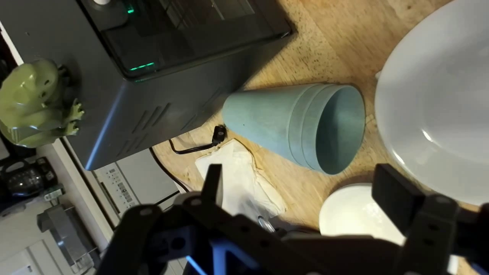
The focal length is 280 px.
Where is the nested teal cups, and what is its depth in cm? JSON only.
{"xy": [271, 120], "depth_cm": 28.5}
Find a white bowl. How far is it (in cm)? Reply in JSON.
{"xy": [348, 214], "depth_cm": 34.5}
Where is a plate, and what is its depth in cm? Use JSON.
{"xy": [439, 95], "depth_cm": 24.6}
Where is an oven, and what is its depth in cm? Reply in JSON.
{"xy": [179, 97], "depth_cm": 27.9}
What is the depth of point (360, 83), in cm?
29.3
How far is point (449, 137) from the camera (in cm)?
25.3
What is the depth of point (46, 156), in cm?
143.6
